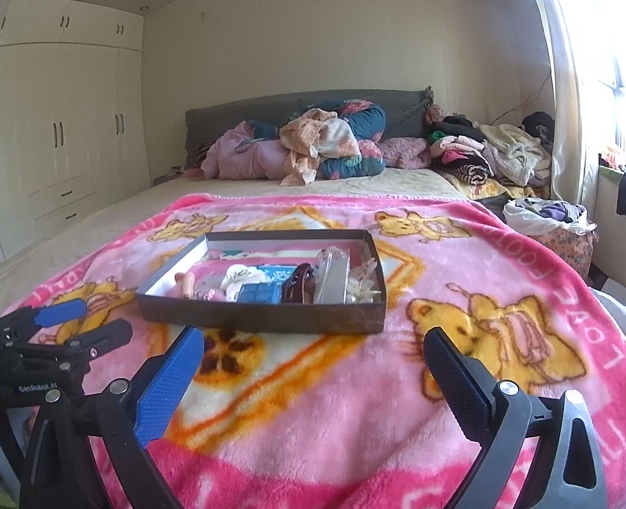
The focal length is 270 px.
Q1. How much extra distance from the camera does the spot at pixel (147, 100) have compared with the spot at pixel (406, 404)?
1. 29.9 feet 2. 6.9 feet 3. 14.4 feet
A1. 2.

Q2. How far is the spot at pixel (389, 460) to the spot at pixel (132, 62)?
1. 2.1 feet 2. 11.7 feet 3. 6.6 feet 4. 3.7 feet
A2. 2.

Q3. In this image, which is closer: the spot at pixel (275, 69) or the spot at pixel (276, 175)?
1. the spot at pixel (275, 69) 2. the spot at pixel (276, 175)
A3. 2.

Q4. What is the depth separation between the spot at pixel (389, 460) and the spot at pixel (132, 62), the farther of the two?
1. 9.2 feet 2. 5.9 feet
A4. 2.

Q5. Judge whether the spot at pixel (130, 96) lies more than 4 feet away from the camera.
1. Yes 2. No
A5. 1.

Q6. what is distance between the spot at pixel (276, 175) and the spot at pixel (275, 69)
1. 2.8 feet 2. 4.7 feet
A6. 2.

